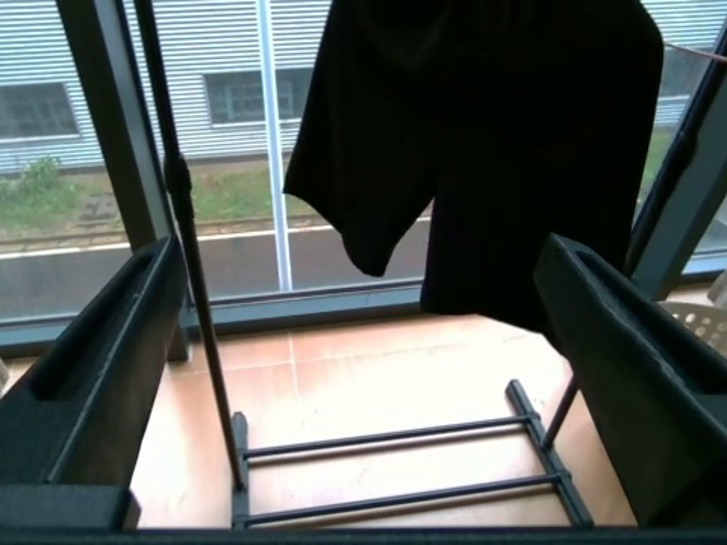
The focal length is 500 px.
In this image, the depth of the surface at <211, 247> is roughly 1.28 m.
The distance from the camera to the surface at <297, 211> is 1.27 m.
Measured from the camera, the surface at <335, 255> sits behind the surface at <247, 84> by 0.34 m.
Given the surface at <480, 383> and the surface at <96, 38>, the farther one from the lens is the surface at <480, 383>.
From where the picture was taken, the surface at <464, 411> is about 1.25 m away.
